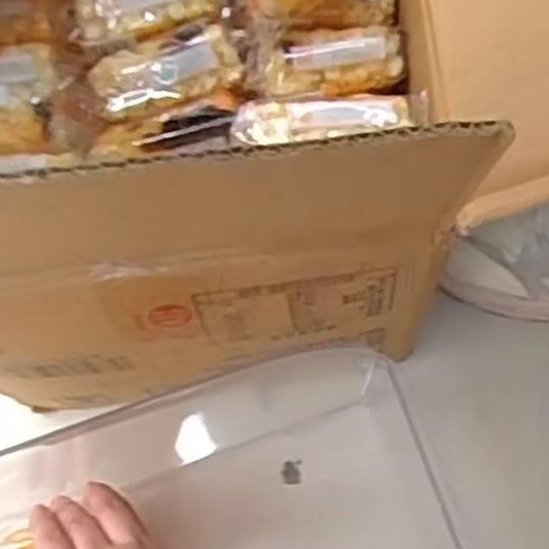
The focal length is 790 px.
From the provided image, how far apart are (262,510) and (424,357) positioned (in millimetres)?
144

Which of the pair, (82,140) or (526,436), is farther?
(526,436)

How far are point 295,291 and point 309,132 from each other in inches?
3.03

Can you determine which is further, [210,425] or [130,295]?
[210,425]

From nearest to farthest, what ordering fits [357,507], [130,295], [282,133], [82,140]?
1. [130,295]
2. [282,133]
3. [82,140]
4. [357,507]

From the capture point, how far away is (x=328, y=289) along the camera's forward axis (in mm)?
344

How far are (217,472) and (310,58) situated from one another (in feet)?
0.815

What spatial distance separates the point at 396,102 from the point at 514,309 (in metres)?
0.187

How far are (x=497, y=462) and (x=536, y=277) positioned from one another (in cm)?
12.5

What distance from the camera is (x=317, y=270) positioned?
1.080 feet

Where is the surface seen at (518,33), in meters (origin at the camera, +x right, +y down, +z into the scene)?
(0.101, -0.099, 0.332)

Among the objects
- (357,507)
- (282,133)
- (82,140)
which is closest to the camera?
(282,133)

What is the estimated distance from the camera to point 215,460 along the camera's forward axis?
486 mm

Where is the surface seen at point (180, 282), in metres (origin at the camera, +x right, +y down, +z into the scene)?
(-0.038, 0.004, 0.330)

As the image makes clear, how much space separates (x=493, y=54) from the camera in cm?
33.4

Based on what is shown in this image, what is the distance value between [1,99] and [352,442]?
27.2 centimetres

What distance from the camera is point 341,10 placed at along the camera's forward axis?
439 mm

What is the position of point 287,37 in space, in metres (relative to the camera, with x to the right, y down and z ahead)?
(0.008, -0.120, 0.421)

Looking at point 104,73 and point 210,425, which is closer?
point 104,73

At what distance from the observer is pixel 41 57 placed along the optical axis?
434mm

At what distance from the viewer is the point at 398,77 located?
429 millimetres

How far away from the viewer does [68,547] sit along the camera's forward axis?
378 millimetres

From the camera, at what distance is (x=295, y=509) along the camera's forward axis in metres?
0.479
